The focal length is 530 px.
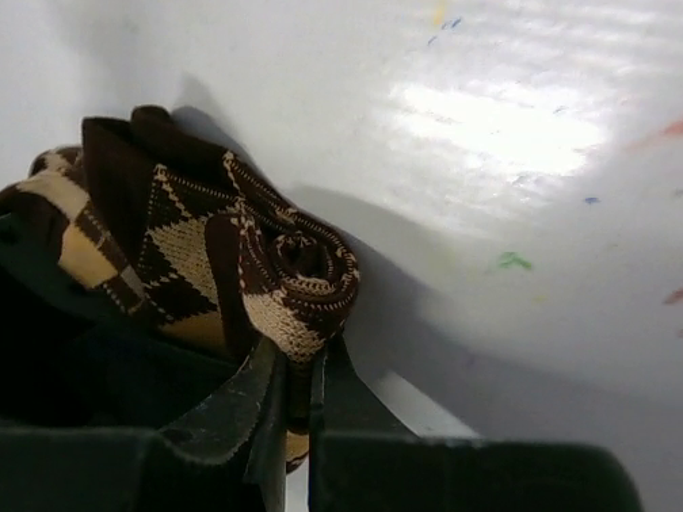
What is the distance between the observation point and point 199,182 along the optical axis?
0.15m

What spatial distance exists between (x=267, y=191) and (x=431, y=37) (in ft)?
0.21

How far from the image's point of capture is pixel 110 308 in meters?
0.18

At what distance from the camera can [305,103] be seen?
0.13 meters

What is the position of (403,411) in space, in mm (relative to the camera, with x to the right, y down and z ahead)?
(17, 44, 149)

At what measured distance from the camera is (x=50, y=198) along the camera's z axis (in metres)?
0.19

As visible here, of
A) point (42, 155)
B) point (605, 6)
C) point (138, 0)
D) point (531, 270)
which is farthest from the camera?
point (42, 155)

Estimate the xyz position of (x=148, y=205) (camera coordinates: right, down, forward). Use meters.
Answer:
(-0.058, -0.015, 0.159)

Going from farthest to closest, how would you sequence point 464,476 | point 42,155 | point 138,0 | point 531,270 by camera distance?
point 42,155
point 138,0
point 531,270
point 464,476

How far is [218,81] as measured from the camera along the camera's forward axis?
15.2cm

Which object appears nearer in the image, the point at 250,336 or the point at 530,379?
the point at 530,379

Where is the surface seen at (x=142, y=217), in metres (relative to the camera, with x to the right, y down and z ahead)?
(-0.061, -0.012, 0.162)

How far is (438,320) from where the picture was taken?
0.13m

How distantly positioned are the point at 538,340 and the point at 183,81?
12.6 cm

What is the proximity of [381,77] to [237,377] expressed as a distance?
69mm

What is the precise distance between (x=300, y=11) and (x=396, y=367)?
92 millimetres

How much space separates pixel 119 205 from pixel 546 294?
127 mm

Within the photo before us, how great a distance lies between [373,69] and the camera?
11.5 centimetres

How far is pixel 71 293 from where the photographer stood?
0.612 ft

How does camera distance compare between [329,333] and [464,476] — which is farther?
[329,333]

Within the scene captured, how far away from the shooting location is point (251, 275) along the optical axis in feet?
0.43
